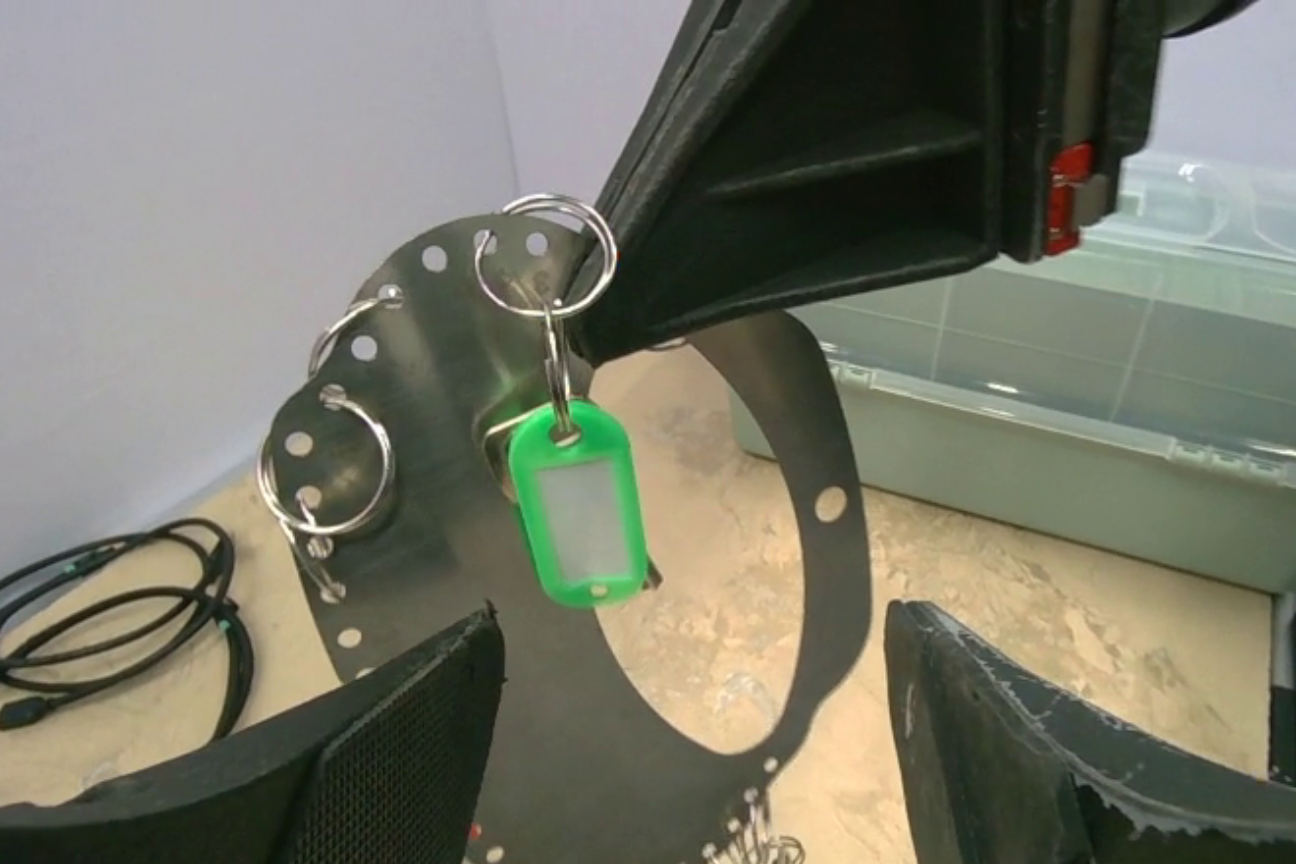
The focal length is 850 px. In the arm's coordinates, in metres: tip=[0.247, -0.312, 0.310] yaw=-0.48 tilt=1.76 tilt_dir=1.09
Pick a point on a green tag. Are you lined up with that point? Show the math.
Green tag: pixel (574, 480)
Where the gripper would land if lowered vertically: below the image
Gap right in the image ≈ -0.024 m
Gap up in the image ≈ 0.017 m
Image right, in the arm's axes = (cos(yaw), sin(yaw)) = (cos(-0.48), sin(-0.48)) = (0.887, -0.462)
Image up, in the arm's axes = (-sin(yaw), cos(yaw)) = (0.462, 0.887)
Move = gap right · image right + gap up · image up = -0.024 · (0.887, -0.462) + 0.017 · (0.462, 0.887) = (-0.013, 0.026) m
Goal = tip + move = (0.247, -0.312) + (-0.013, 0.026) = (0.234, -0.286) m
Length of the move = √((-0.013)² + 0.026²) = 0.029 m
Lined up (within 0.02 m)? 0.029 ≥ 0.02, so no
